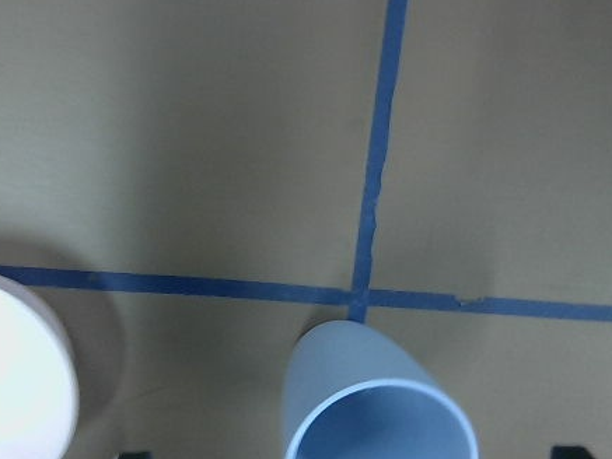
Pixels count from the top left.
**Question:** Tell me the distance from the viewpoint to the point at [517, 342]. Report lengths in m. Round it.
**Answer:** about 0.37 m

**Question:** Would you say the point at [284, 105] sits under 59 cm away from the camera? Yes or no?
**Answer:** yes

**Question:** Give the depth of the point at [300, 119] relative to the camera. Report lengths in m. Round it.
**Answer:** about 0.33 m

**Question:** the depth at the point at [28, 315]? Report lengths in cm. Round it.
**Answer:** about 28 cm

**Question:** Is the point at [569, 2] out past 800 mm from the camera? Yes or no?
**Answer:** no

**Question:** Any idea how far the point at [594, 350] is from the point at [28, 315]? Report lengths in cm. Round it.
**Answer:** about 30 cm

